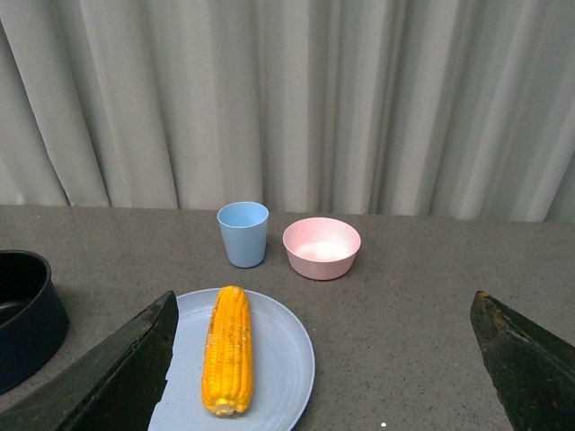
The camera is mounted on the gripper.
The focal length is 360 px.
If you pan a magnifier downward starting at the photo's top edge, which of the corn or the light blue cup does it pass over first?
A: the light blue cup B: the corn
A: the light blue cup
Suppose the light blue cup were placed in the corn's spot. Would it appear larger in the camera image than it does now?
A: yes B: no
A: yes
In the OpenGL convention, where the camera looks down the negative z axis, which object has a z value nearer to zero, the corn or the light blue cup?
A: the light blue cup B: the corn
B: the corn
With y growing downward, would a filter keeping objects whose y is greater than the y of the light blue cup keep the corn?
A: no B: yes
B: yes
